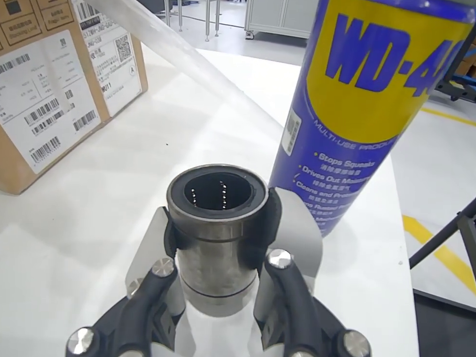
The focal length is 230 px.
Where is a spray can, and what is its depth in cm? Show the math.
Pixel: (361, 108)
Endpoints: (306, 50), (415, 115)
Size in pixels = sqrt((415 - 306)**2 + (115 - 50)**2) = 127 px
Real size ~ 6.1 cm
Depth = focal length * real size / size in pixels = 230 * 6.1 / 127 = 11.0 cm
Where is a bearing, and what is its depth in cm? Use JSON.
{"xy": [216, 233], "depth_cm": 9.7}
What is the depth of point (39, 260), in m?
0.168
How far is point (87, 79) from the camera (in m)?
0.236
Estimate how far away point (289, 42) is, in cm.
298.8
